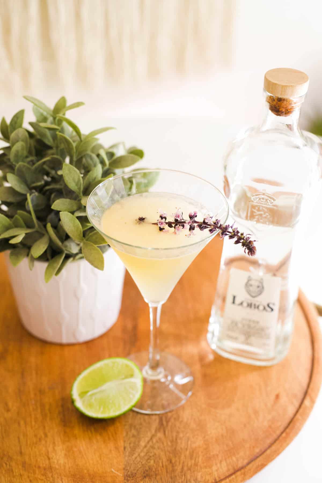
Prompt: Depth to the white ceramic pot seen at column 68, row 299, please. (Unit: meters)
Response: 0.656 m.

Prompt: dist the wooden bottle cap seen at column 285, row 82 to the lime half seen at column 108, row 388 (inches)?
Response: 10.9 in.

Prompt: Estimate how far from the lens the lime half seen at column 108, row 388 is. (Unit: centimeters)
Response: 62.9 cm.

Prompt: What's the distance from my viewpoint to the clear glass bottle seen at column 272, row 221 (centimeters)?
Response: 62.6 cm.

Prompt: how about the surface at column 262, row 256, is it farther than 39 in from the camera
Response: No.

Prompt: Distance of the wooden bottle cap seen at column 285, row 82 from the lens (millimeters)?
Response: 570 mm.

